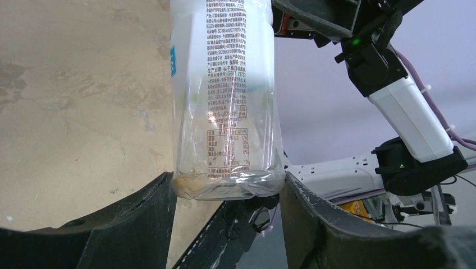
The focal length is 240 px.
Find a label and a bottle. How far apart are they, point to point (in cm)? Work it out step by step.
Label: at (228, 149), depth ≈ 11.1 cm
Bottle: at (227, 131), depth ≈ 11.2 cm
Offset across the image ≈ 0.9 cm
Depth offset = 11.2 - 11.1 = 0.1 cm
Straight-line distance = sqrt(offset across the image^2 + depth offset^2) = sqrt(0.9^2 + 0.1^2) = 0.9 cm
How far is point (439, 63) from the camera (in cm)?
60.2
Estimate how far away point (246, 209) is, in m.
0.622
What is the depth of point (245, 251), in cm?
57.5
